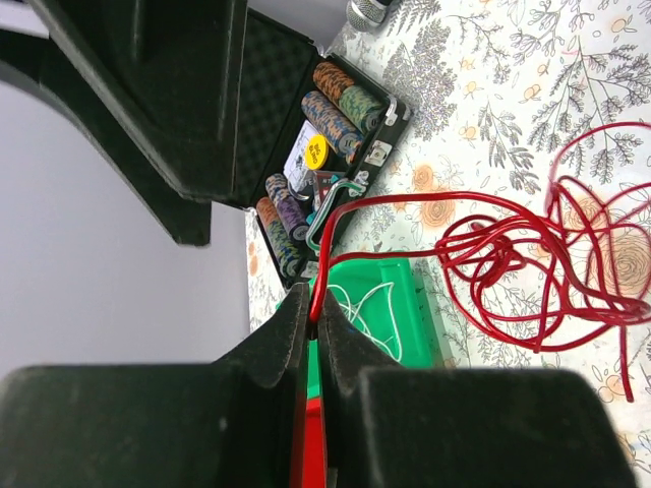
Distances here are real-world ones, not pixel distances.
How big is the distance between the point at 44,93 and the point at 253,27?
47.6cm

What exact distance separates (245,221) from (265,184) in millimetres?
205

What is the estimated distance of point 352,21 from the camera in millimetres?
523

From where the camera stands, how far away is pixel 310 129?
591 millimetres

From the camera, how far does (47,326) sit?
58.2 cm

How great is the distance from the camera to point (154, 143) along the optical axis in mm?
91

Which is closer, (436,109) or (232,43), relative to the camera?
(232,43)

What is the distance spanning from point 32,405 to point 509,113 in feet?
1.29

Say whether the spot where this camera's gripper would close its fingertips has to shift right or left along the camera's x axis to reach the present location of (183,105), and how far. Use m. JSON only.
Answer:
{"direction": "left", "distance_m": 0.031}

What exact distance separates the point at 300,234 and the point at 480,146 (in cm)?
27.9

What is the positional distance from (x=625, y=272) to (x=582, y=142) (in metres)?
0.10

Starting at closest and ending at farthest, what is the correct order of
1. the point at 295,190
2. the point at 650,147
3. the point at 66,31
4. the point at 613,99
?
the point at 66,31
the point at 650,147
the point at 613,99
the point at 295,190

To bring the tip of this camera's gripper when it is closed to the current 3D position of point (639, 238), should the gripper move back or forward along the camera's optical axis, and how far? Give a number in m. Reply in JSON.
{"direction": "forward", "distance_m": 0.105}

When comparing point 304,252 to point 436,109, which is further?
point 304,252

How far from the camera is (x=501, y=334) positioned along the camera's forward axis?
12.60 inches

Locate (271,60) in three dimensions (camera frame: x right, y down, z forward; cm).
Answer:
(-6.8, -27.4, 58.1)

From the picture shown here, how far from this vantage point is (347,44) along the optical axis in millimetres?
599

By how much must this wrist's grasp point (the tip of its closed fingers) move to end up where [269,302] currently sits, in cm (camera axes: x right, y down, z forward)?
(-8.3, 7.8, 54.9)

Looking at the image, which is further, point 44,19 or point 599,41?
point 599,41

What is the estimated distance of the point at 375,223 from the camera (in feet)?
1.58

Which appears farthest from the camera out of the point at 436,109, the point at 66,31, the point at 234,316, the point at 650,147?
the point at 234,316

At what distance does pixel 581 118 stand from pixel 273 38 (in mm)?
425

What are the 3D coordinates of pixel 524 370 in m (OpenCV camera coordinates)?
(0.018, 0.011, 0.034)

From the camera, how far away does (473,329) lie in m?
0.35

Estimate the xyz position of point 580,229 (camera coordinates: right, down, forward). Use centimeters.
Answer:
(19.0, -1.3, 28.5)

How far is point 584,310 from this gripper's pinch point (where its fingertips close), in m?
0.23

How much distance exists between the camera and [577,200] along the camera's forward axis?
0.951 ft
